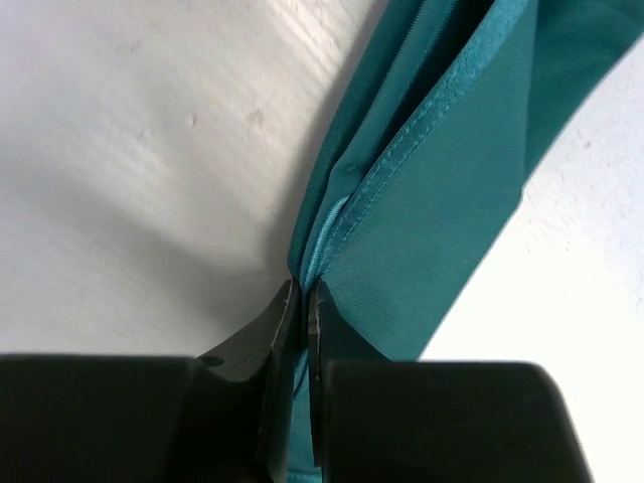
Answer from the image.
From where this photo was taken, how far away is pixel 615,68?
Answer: 15.1cm
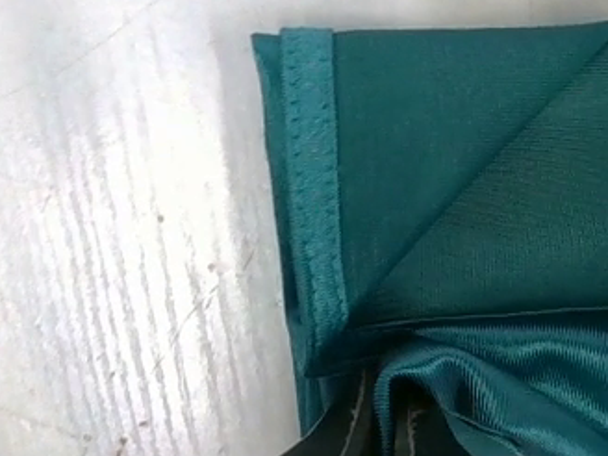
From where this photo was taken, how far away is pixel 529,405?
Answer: 14.0cm
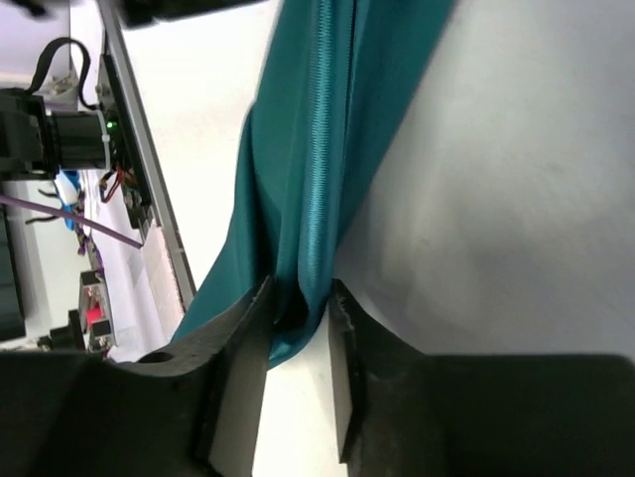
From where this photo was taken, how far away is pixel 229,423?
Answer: 7.3cm
